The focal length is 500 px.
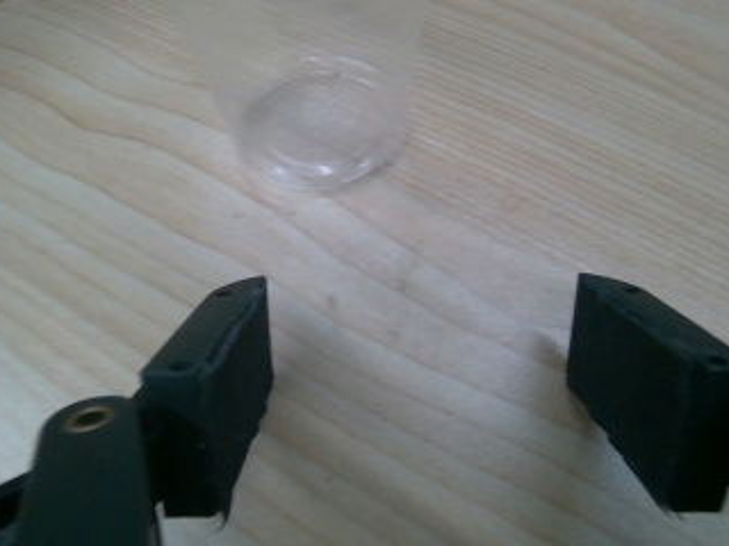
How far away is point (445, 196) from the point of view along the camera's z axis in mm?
128

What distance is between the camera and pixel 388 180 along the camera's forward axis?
0.131m

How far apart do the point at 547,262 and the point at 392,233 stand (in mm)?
38

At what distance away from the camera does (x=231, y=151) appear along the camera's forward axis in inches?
5.44

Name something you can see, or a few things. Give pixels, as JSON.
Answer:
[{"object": "clear cup", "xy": [322, 126]}]

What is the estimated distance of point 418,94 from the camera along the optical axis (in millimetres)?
148

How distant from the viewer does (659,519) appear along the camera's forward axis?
90mm

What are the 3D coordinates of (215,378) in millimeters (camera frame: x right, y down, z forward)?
(-19, 14, 64)

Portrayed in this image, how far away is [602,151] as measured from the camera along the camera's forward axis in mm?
135

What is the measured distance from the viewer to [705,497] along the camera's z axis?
0.214 ft

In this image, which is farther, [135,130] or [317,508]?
[135,130]

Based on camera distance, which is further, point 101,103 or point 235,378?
point 101,103

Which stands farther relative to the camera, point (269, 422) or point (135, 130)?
point (135, 130)

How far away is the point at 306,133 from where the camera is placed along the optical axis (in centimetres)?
13.9

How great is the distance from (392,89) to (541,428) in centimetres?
10.2

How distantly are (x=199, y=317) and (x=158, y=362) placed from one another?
0.013 m

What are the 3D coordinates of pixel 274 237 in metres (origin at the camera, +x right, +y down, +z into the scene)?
(-0.022, -0.009, 0.124)

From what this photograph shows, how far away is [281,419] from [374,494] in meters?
0.024
